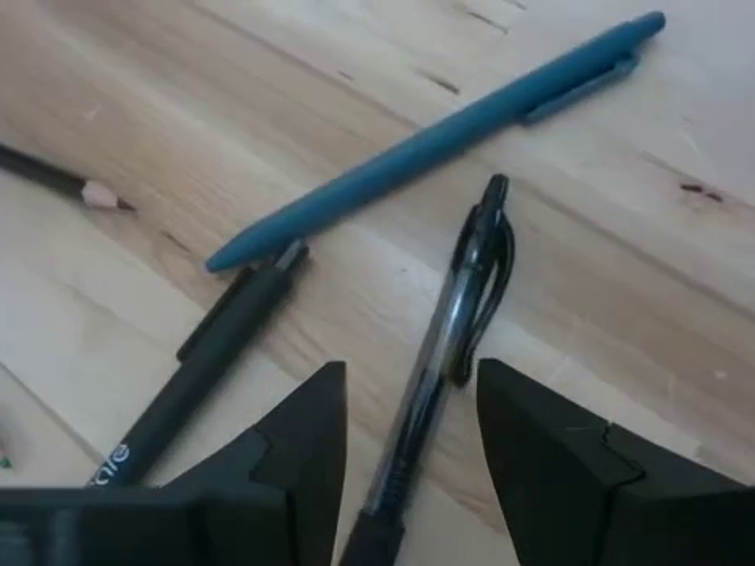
Query: Spin the picture a full turn in its own plane. Which side of the blue pen seen at column 596, row 64 is the dark pen seen at column 477, row 279 on then, left or right?
1: left
2: right
Result: 1: left
Query: Suppose a caption reads 'the dark pen seen at column 477, row 279 appears on the right side of the blue pen seen at column 596, row 64'. Is the caption correct?
1: yes
2: no
Result: 2: no
Query: Looking at a transparency of this image from its reverse side, is the black pen seen at column 247, row 304 to the right or left?
1: left
2: right
Result: 2: right
Query: From the camera's view, which side of the gripper is the black pen seen at column 247, row 304 not on, left or right?
1: left
2: right
Result: 2: right
